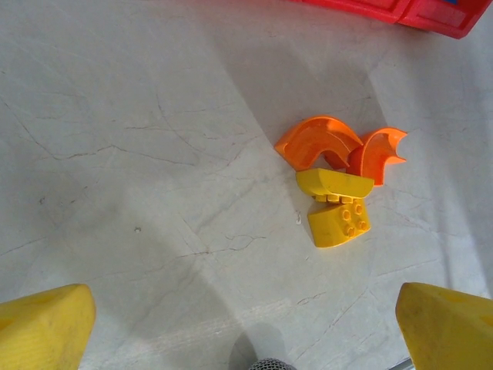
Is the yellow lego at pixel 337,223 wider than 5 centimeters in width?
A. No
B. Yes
A
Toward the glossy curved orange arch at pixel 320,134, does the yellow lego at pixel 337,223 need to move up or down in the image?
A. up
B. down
A
